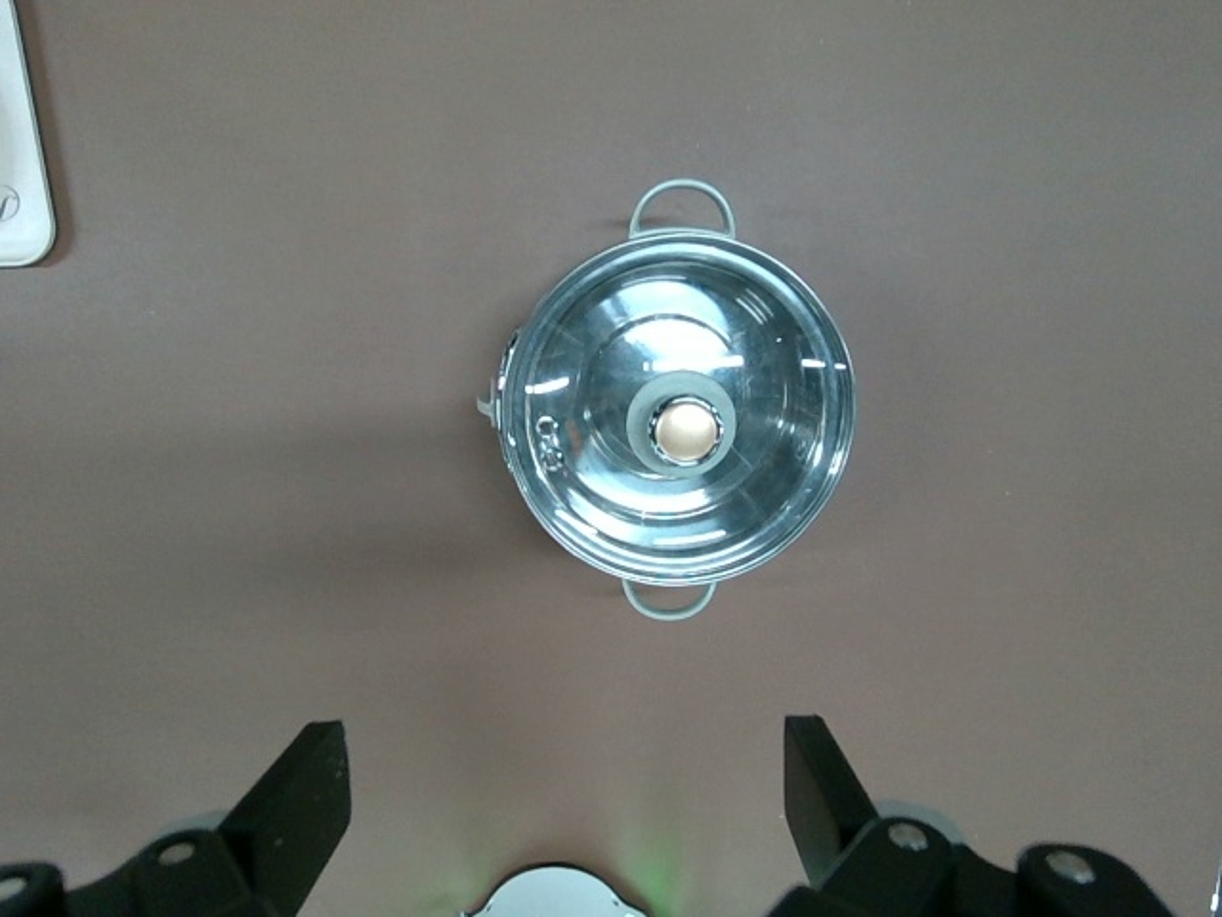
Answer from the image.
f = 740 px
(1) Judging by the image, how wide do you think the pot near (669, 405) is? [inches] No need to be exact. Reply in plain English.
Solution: The physical width of the pot near (669, 405) comes out to 10 in.
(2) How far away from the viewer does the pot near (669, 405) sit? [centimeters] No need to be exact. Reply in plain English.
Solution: The pot near (669, 405) appears at a camera distance of 47 cm.
